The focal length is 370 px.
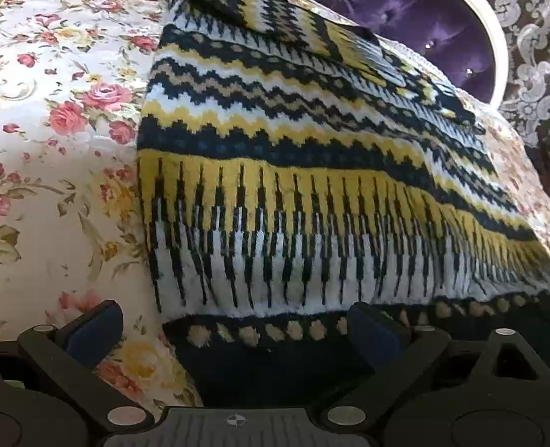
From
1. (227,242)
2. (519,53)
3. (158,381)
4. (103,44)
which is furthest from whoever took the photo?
(519,53)

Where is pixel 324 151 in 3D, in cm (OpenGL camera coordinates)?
(3.1, 4.4, -22.6)

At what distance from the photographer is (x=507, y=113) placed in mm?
672

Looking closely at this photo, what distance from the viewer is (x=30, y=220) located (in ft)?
0.430

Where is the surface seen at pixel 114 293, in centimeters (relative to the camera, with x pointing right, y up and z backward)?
(-6.6, -2.9, -14.2)

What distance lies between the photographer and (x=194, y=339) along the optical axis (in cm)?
14.8

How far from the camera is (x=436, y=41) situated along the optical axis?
0.542m

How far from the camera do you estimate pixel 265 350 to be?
0.153 metres

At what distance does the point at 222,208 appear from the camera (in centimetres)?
18.0

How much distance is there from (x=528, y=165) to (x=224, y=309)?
0.660 m

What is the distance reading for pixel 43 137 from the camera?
0.516 feet

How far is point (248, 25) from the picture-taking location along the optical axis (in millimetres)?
299

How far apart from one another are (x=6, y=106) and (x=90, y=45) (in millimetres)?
81

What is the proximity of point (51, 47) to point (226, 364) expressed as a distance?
218mm

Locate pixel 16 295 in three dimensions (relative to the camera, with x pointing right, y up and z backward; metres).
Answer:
(-0.095, -0.028, -0.113)

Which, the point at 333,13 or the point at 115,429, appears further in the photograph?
the point at 333,13

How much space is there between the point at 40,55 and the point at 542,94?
2.798 ft

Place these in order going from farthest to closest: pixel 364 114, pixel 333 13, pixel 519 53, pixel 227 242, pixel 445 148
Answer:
pixel 519 53 → pixel 333 13 → pixel 445 148 → pixel 364 114 → pixel 227 242

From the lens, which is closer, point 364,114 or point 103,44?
point 103,44

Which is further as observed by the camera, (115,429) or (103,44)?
(103,44)

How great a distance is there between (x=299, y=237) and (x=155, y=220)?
72 mm

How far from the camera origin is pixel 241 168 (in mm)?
196
